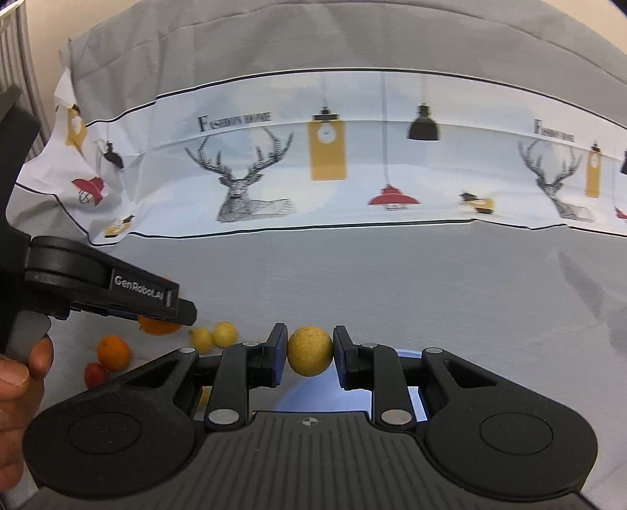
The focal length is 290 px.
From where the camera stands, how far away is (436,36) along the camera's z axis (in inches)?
13.61

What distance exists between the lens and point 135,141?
0.453 m

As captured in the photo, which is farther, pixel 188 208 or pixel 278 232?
pixel 188 208

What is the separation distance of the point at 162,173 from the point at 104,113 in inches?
7.50

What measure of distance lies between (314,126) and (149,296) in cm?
41.9

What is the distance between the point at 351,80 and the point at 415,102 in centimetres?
11.1

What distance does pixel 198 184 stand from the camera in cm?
49.8

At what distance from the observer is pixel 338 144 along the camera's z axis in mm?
467

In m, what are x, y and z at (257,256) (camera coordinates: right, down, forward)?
(-0.067, -0.008, 0.374)

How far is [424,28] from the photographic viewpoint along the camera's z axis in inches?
13.43

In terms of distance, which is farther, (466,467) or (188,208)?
(188,208)

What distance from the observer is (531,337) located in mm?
250

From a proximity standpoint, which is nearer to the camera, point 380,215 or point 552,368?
point 552,368

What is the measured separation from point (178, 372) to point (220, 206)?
0.422 meters

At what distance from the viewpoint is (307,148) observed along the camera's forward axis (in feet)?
1.553

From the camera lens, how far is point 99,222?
428mm

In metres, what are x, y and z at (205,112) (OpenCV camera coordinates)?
(-0.178, -0.256, 0.433)
